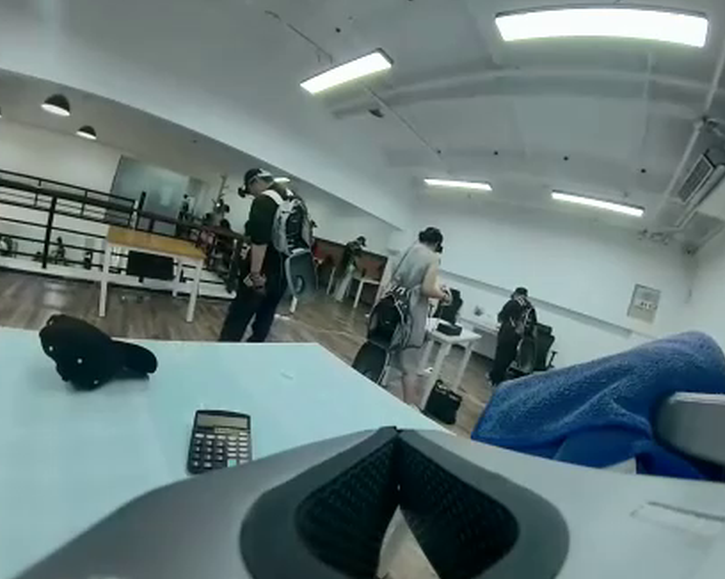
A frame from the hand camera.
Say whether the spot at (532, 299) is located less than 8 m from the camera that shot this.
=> Yes
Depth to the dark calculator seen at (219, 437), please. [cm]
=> Approximately 45.9 cm
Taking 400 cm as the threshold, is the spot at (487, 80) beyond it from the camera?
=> No
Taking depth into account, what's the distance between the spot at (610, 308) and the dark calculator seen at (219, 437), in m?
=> Approximately 5.235 m
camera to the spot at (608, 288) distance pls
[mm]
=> Approximately 3383 mm
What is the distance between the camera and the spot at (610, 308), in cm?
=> Approximately 334.8 cm
